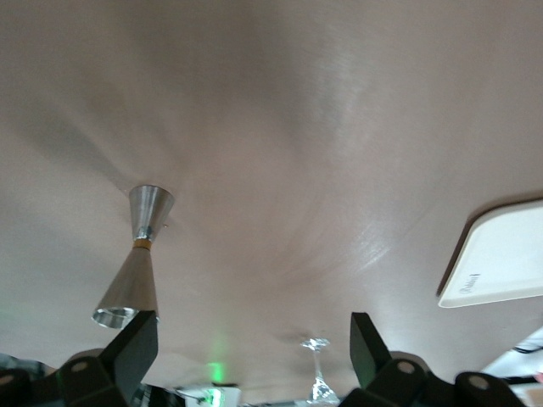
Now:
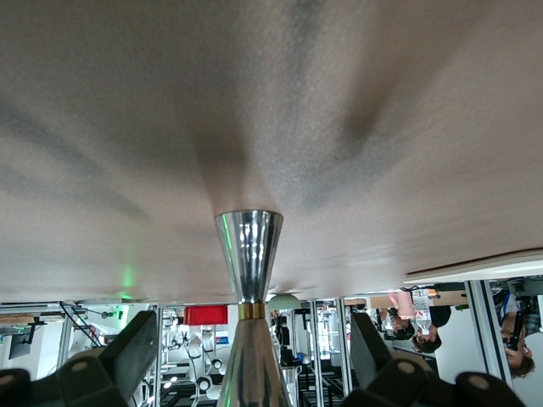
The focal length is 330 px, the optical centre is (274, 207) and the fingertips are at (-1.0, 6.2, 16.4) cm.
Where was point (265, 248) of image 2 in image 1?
[153, 206]
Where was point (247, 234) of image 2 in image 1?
[138, 196]
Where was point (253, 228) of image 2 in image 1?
[142, 193]
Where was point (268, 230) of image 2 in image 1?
[158, 197]
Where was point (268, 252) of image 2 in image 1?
[157, 210]
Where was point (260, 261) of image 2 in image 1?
[147, 212]
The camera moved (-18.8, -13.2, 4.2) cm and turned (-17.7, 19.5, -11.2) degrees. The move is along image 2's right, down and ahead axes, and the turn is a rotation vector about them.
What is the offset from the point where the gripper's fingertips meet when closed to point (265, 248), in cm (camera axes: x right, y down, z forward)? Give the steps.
In image 1: (153, 206)
Lens distortion: small
Corrected for the turn = (153, 206) rotated by (17.7, -19.5, 11.2) degrees = (0, 42)
Parallax in x = 0 − 265 = -265 px
Pixels from centre = 0 − 274 = -274 px
Depth = (focal length × move right − pixels from centre × move ahead) ÷ parallax = (330 × (-18.8) − (-274) × 4.2) ÷ (-265) = (-6204 − (-1150.8)) ÷ (-265) = -5053.2 ÷ (-265) = 19.1 cm
Right of the camera = (x − centre x) × depth ÷ focal length = (265 − 274) × 19.1 ÷ 330 = -0.5 cm
Down from the camera = (y − centre y) × depth ÷ focal length = (248 − 207) × 19.1 ÷ 330 = 2.4 cm
Offset = (right, down, depth) − fingertips = (-0.5, 2.4, 19.1) − (-1.0, 6.2, 16.4) = (0.5, -3.8, 2.7) cm
Is that point where the fingertips would close? no
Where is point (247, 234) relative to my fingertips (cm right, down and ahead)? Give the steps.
In image 1: (138, 196)
Lens distortion: small
Corrected for the turn = (138, 196) rotated by (17.7, -19.5, 11.2) degrees = (-24, 22)
Parallax in x = -24 − 247 = -271 px
Pixels from centre = -24 − 274 = -298 px
Depth = (focal length × move right − pixels from centre × move ahead) ÷ parallax = (330 × (-18.8) − (-298) × 4.2) ÷ (-271) = (-6204 − (-1251.6)) ÷ (-271) = -4952.4 ÷ (-271) = 18.3 cm
Right of the camera = (x − centre x) × depth ÷ focal length = (247 − 274) × 18.3 ÷ 330 = -1.5 cm
Down from the camera = (y − centre y) × depth ÷ focal length = (234 − 207) × 18.3 ÷ 330 = 1.5 cm
Offset = (right, down, depth) − fingertips = (-1.5, 1.5, 18.3) − (-1.0, 6.2, 16.4) = (-0.5, -4.7, 1.9) cm
Is that point where the fingertips would close? no
